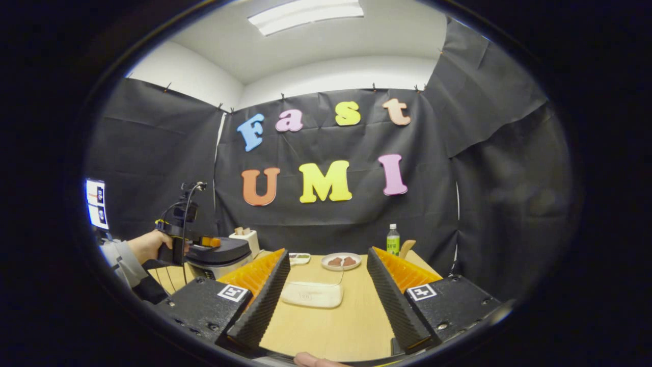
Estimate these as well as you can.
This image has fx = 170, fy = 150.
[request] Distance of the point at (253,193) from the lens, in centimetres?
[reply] 109.4
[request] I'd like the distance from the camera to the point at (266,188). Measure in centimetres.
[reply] 112.3
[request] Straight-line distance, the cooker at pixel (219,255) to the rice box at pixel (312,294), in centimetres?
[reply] 33.3
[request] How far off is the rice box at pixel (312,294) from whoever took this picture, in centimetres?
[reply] 43.3
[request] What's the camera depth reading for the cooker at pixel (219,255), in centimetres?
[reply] 38.6
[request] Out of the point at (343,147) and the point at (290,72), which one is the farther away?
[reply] point at (290,72)
